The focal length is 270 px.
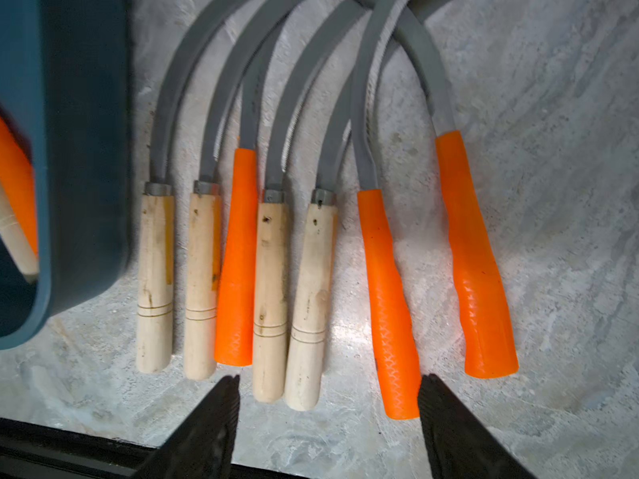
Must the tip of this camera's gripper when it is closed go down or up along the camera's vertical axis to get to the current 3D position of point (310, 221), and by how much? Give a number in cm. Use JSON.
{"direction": "up", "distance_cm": 6.1}

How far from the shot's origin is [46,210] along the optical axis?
0.470 feet

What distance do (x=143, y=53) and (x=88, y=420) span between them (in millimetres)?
300

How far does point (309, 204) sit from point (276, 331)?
0.268 ft

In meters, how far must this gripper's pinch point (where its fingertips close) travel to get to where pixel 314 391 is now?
0.09

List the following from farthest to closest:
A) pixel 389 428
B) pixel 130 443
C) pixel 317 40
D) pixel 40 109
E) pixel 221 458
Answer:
1. pixel 130 443
2. pixel 389 428
3. pixel 317 40
4. pixel 40 109
5. pixel 221 458

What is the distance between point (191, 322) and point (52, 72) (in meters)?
0.15

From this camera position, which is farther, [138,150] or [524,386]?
[138,150]

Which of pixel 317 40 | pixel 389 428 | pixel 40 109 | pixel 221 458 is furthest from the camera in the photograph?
pixel 389 428

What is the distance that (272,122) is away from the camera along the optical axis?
0.614 feet

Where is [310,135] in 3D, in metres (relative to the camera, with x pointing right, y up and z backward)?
(-0.005, 0.066, -0.184)

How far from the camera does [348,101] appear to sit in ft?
0.57

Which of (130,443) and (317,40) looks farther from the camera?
(130,443)

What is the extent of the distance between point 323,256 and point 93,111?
16.2cm

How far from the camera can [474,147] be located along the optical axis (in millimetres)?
166

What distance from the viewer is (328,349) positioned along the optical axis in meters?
0.20

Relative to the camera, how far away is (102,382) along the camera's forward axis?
24.5cm

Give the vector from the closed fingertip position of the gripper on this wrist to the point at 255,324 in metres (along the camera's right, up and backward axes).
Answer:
(-0.045, -0.004, -0.088)

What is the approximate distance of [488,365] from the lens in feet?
0.53

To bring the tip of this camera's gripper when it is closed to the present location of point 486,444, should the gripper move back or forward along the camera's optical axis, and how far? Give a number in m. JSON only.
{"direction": "back", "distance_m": 0.031}

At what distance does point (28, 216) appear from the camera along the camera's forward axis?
207 millimetres

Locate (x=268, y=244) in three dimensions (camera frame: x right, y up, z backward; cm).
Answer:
(-3.3, -0.3, -17.7)

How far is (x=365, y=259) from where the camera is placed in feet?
0.58

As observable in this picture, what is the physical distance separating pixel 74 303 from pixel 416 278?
8.79 inches

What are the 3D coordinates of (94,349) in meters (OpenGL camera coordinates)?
(-0.199, -0.091, -0.243)

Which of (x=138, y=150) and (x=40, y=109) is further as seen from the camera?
(x=138, y=150)

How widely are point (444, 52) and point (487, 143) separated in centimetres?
5.8
